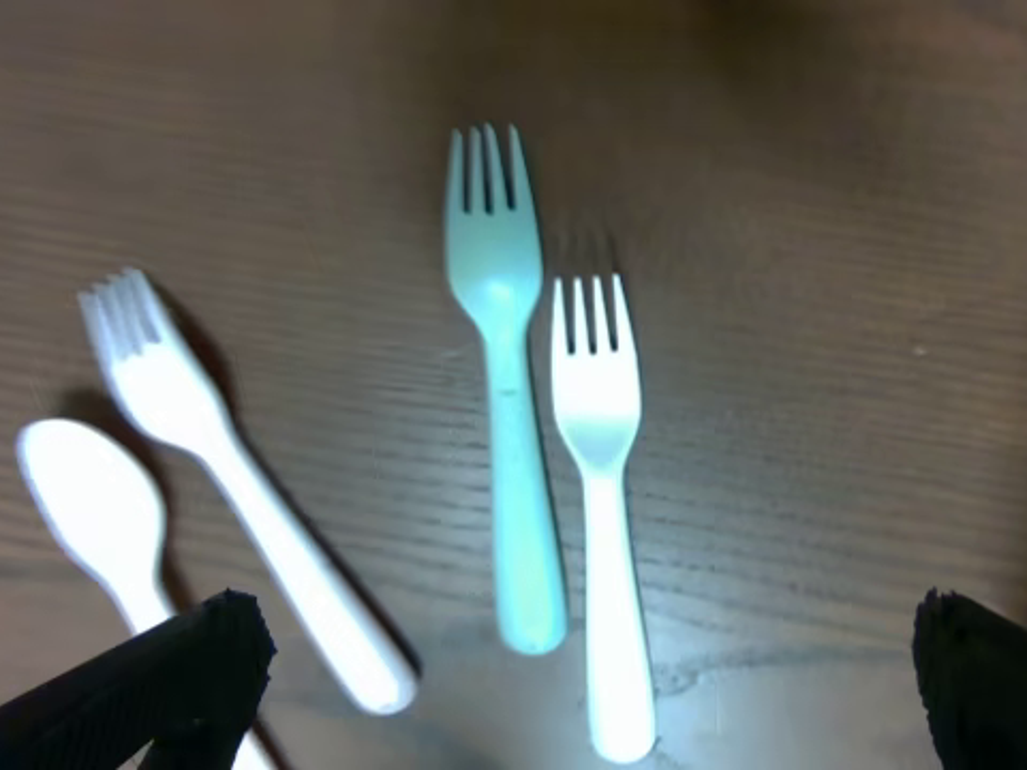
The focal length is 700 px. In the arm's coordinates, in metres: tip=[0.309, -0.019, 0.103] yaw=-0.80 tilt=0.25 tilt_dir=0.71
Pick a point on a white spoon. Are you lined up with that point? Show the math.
White spoon: pixel (95, 490)
Spot straight below the gripper: (575, 423)
Error right in the image ≈ -0.146 m
Error up in the image ≈ -0.023 m
Image right, in the arm's axes = (cos(yaw), sin(yaw)) = (cos(-0.80), sin(-0.80)) = (0.697, -0.717)
Image up, in the arm's axes = (-sin(yaw), cos(yaw)) = (0.717, 0.697)
Move = error right * image right + error up * image up = -0.146 * (0.697, -0.717) + (-0.023) * (0.717, 0.697) = (-0.118, 0.089) m
Goal = tip + move = (0.309, -0.019) + (-0.118, 0.089) = (0.191, 0.070) m
Length of the move = sqrt((-0.118)^2 + 0.089^2) = 0.148 m
Lined up (within 0.02 m)? 0.148 >= 0.02, so no
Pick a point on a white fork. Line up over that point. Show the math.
White fork: pixel (165, 394)
Spot straight below the gripper: (575, 423)
Error right in the image ≈ -0.120 m
Error up in the image ≈ 0.008 m
Image right, in the arm's axes = (cos(yaw), sin(yaw)) = (cos(-0.80), sin(-0.80)) = (0.697, -0.717)
Image up, in the arm's axes = (-sin(yaw), cos(yaw)) = (0.717, 0.697)
Move = error right * image right + error up * image up = -0.120 * (0.697, -0.717) + 0.008 * (0.717, 0.697) = (-0.078, 0.092) m
Goal = tip + move = (0.309, -0.019) + (-0.078, 0.092) = (0.231, 0.073) m
Length of the move = sqrt((-0.078)^2 + 0.092^2) = 0.121 m
Lined up before the move (within 0.02 m)? 0.121 >= 0.02, so no
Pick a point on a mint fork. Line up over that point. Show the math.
Mint fork: pixel (495, 268)
Spot straight below the gripper: (575, 423)
Error right in the image ≈ -0.023 m
Error up in the image ≈ 0.046 m
Image right, in the arm's axes = (cos(yaw), sin(yaw)) = (cos(-0.80), sin(-0.80)) = (0.697, -0.717)
Image up, in the arm's axes = (-sin(yaw), cos(yaw)) = (0.717, 0.697)
Move = error right * image right + error up * image up = -0.023 * (0.697, -0.717) + 0.046 * (0.717, 0.697) = (0.017, 0.049) m
Goal = tip + move = (0.309, -0.019) + (0.017, 0.049) = (0.326, 0.030) m
Length of the move = sqrt(0.017^2 + 0.049^2) = 0.052 m
Lined up before the move (within 0.02 m)? 0.052 >= 0.02, so no
